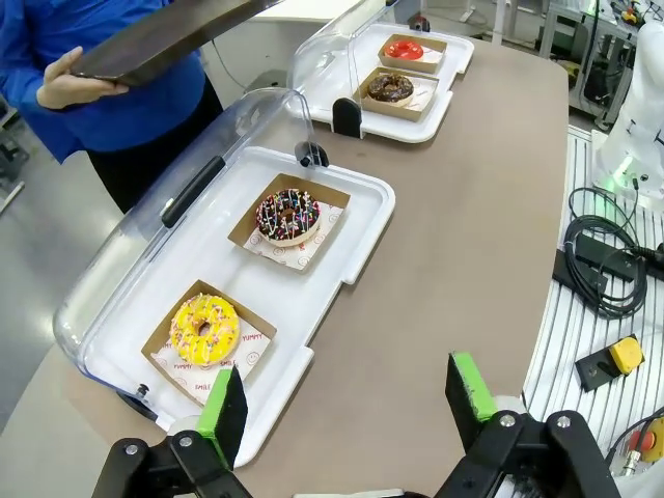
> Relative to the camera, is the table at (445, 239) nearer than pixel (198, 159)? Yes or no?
no
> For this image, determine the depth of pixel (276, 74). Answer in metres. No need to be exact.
Its depth is about 1.73 metres.
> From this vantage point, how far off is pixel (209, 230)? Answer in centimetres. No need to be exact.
Maybe 58 centimetres.
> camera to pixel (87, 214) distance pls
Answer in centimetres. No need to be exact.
Maybe 195 centimetres.
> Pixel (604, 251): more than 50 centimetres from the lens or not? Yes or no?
yes
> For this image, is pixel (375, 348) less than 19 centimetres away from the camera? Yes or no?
no
